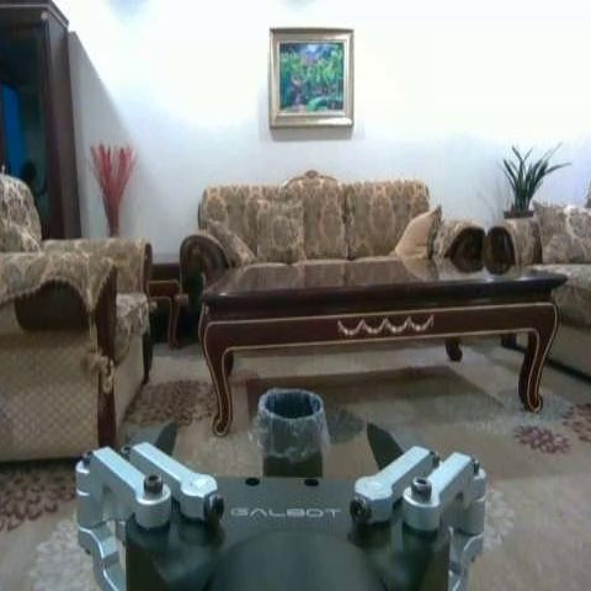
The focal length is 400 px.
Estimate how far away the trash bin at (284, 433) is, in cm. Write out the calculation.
Actual size ~ 23.3 cm
Endpoints: (256, 433), (328, 433)
Apparent size = 328 - 256 = 72 px
Distance = focal length * actual size / apparent size = 400 * 23.3 / 72 = 129.4 cm
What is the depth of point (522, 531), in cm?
118.6
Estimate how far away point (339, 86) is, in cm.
357.9
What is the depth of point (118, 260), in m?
2.223
